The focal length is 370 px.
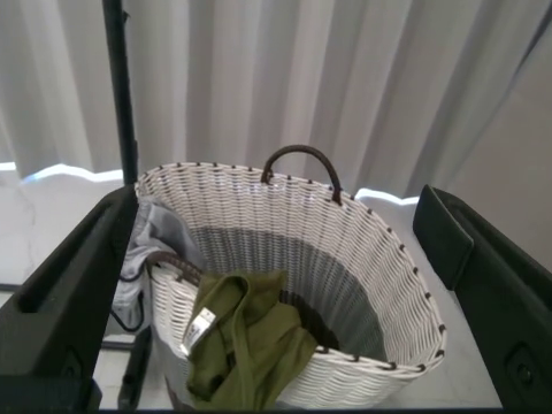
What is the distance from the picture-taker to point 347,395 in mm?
442

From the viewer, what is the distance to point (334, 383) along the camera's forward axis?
43.0 cm

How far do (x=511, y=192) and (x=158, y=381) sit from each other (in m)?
0.993

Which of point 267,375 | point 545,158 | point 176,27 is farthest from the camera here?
point 176,27

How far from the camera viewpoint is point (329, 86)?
1.209 meters

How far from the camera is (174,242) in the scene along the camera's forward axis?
47.2 centimetres

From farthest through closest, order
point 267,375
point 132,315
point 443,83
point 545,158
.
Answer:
point 443,83
point 545,158
point 132,315
point 267,375

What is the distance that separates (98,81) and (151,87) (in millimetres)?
179

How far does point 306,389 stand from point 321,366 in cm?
4.8

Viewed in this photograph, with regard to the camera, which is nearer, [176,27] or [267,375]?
[267,375]

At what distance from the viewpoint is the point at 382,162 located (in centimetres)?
141.2

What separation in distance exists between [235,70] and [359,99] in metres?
0.414

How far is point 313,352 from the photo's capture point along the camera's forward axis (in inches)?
16.30

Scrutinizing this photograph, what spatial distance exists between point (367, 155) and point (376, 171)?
111 mm

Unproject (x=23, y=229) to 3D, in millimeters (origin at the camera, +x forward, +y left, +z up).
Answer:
(1073, 769, -68)

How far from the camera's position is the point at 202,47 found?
1.111 m

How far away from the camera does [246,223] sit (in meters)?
0.755

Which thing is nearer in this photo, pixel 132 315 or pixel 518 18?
pixel 132 315

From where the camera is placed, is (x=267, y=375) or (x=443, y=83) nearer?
(x=267, y=375)

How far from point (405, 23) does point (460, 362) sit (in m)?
0.941

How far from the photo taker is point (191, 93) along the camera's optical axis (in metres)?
1.174

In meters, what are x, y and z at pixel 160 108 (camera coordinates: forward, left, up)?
(1.223, 0.389, 0.329)

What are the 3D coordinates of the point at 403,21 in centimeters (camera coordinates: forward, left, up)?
(108.6, -36.0, 53.0)
